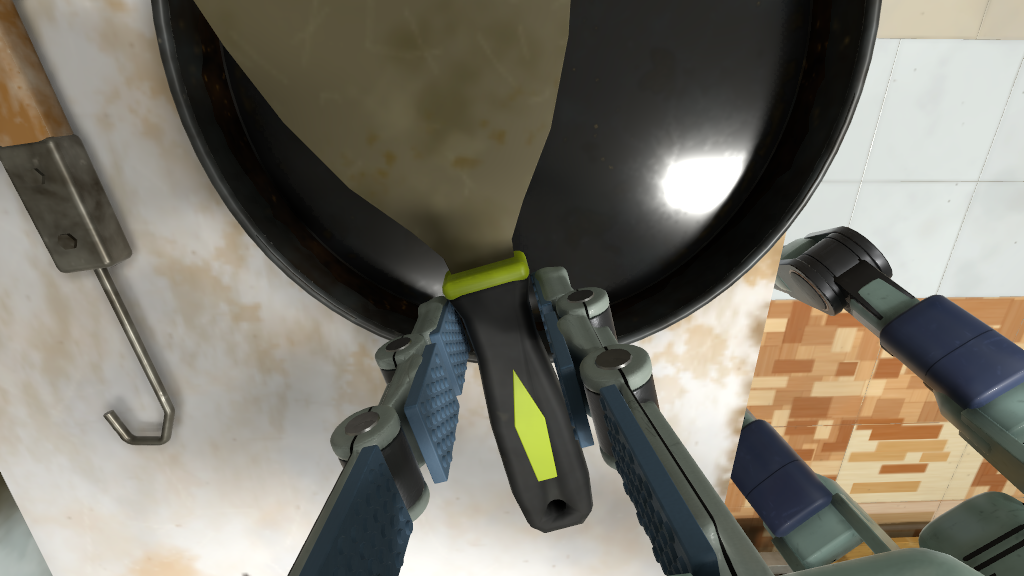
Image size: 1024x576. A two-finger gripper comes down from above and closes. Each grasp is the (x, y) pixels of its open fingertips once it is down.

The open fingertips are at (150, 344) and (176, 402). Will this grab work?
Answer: No

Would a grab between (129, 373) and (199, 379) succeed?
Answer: Yes

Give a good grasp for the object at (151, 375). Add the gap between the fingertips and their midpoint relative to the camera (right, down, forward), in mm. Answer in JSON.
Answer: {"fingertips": [[125, 354], [186, 366]], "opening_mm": 36, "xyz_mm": [-224, 46, 309]}

